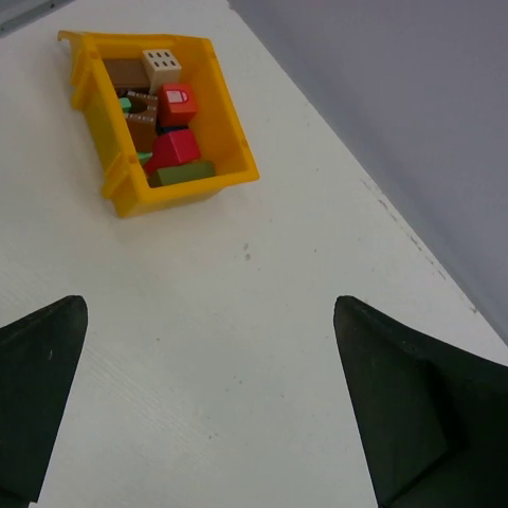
(1) Edge to edge, how wide is one of the wood blocks?
Options: 2 cm | 4 cm
Solution: 4 cm
(2) Find the depth of the wood blocks.
Options: 19 cm | 39 cm
Solution: 39 cm
